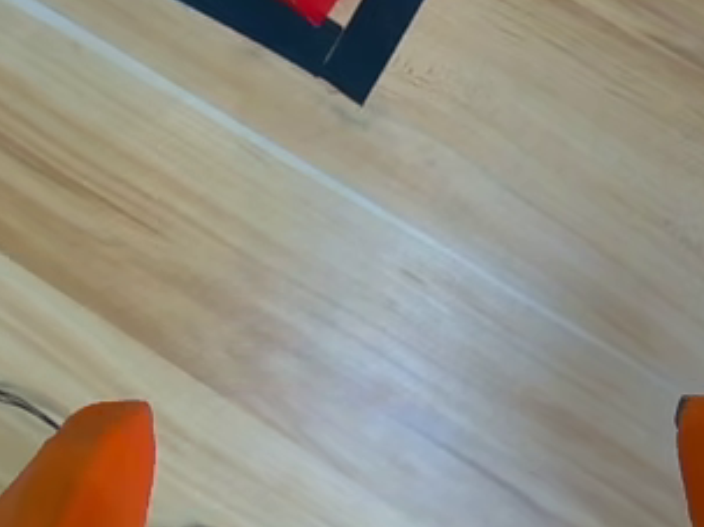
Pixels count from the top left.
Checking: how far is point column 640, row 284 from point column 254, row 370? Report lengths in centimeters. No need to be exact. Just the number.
14
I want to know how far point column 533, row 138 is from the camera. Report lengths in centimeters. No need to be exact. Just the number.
32
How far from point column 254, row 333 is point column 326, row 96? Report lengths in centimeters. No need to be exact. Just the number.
9
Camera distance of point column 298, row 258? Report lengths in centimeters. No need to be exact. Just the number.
34
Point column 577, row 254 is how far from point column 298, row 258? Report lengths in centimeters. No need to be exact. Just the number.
10
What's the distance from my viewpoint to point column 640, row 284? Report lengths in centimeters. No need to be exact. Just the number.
31
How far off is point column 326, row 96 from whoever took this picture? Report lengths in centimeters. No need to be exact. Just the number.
34
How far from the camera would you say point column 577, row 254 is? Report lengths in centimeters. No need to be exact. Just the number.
32
